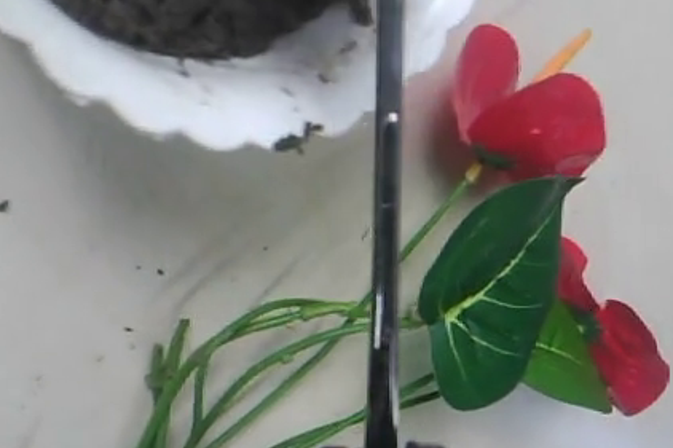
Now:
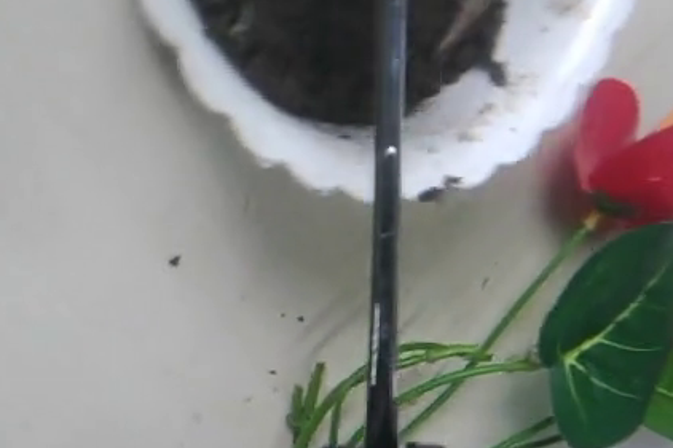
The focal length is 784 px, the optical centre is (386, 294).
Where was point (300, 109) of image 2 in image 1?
[130, 39]
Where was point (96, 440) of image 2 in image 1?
out of view
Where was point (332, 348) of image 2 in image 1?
[196, 303]
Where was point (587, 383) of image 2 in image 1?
[468, 341]
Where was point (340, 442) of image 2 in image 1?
[206, 403]
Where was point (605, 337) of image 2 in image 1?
[486, 294]
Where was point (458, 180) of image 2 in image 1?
[321, 128]
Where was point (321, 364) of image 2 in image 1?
[185, 321]
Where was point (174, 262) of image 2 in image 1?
[2, 208]
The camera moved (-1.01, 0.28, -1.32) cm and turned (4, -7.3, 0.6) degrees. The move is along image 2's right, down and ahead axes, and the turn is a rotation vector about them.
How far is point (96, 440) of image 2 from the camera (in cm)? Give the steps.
Same point in image 1: out of view, so can't triangulate
Depth by eye ~ 23.5 cm
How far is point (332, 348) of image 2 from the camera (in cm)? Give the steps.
Same point in image 1: (196, 303)
Lens distortion: small
Corrected for the turn = (196, 303) rotated by (-4, 7.3, -0.6) degrees = (299, 359)
Disparity in x = 299 - 332 = -33 px
Pixels from centre = 299 - 386 = -87 px
Depth = (focal length * move right - pixels from centre * move ahead) / disparity = (784 * (-1.01) - (-87) * (-1.32)) / (-33) = (-791.84 - 114.84) / (-33) = -906.68 / (-33) = 27.5 cm
